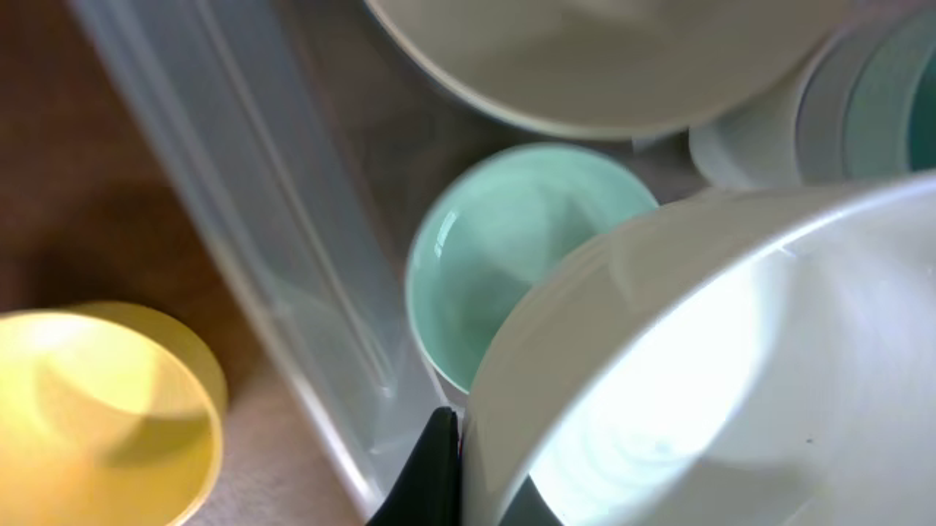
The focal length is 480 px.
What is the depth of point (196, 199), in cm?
23.1
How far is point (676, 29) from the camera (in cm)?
20.1
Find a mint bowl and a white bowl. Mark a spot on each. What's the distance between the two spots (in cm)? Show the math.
Mint bowl: at (497, 263), depth ≈ 24.6 cm
White bowl: at (702, 364), depth ≈ 11.7 cm
Offset across the image ≈ 5.0 cm
Depth offset = 24.6 − 11.7 = 12.9 cm
Straight-line distance = √(offset across the image² + depth offset²) = √(5.0² + 12.9²) = 13.8 cm
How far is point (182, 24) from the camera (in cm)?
21.2
